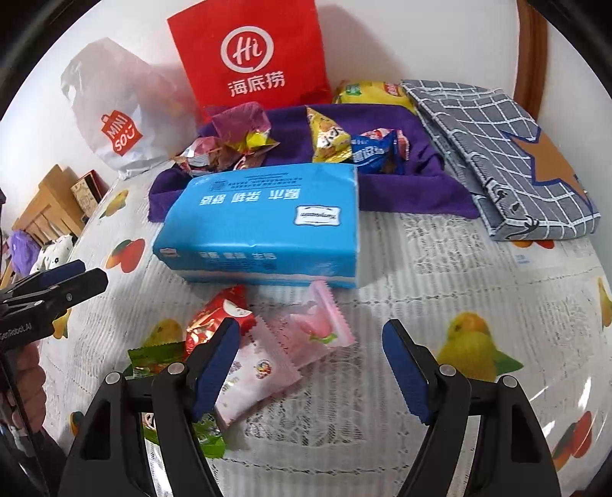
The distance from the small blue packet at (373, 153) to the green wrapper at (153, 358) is 25.1 cm.
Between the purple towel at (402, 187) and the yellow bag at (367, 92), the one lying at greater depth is the yellow bag.
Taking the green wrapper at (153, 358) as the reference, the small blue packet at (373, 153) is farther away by 9.7 cm.
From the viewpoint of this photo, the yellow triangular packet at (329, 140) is 23.0 cm away.
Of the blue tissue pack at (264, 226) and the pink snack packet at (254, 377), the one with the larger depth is the blue tissue pack.
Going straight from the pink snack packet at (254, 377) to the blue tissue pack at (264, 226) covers 9.0 cm.
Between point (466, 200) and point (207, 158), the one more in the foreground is point (466, 200).
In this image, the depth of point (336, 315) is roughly 13.3 cm.
